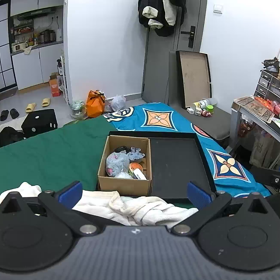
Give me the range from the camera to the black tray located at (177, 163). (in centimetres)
61.8 cm.
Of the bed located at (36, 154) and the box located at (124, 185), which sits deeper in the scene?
The bed.
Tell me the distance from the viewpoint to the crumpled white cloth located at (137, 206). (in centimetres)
38.0 cm.
